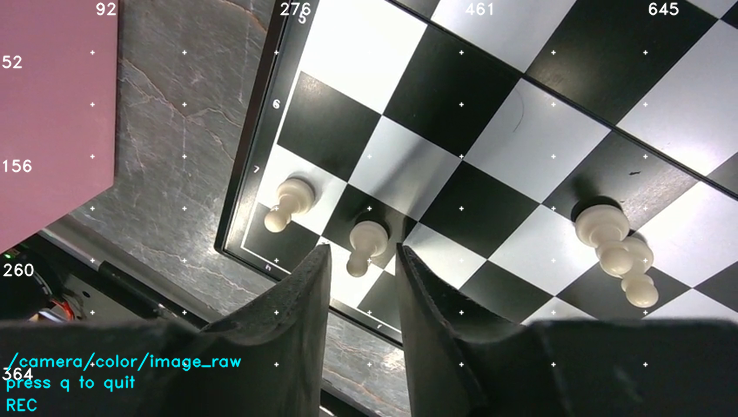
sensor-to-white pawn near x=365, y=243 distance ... 6 inches
